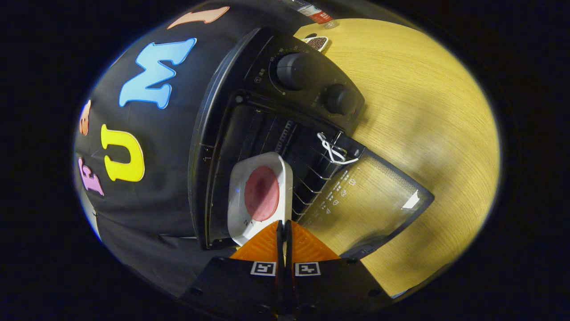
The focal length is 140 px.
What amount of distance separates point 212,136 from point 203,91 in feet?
1.567

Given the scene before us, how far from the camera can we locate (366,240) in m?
0.150

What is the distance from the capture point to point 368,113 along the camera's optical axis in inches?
7.18

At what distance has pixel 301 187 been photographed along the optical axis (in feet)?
0.686

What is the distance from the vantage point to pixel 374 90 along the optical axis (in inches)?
6.76

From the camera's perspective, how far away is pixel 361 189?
0.178 metres

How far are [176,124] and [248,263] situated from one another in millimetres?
571

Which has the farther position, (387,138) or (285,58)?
(387,138)

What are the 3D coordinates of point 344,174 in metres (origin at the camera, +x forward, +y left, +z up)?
(0.206, -0.084, -0.019)

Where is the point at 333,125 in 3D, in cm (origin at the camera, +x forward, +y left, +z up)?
(15.8, -5.2, 5.1)

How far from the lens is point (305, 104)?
0.400 ft

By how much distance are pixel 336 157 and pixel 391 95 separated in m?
0.147

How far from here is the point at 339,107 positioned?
128 mm

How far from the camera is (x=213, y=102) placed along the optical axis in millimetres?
81

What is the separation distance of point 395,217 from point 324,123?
0.527ft

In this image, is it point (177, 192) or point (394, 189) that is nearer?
point (394, 189)

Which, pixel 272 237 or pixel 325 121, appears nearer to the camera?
pixel 272 237

